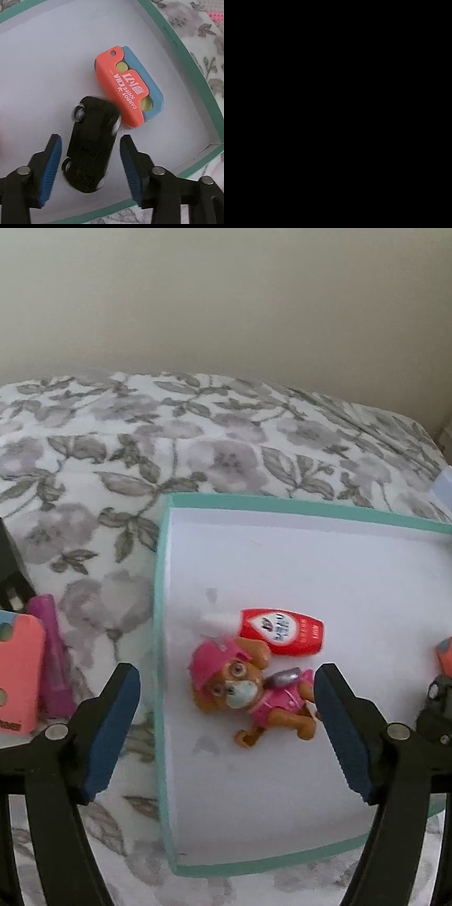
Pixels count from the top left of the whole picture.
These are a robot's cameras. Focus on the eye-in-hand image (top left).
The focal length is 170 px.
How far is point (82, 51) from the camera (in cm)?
17.3
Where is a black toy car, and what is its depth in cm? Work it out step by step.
Position in the image: (90, 145)
Edges: (70, 139), (112, 151)
Span in pixels = √((112 - 70)² + (151 - 139)²) = 44 px
True span ≈ 3.1 cm
Depth = focal length · true span / span in pixels = 170 · 3.1 / 44 = 12.0 cm
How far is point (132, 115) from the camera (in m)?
0.13
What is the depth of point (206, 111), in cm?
12.8
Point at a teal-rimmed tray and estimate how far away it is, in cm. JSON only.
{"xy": [166, 29], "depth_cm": 14.6}
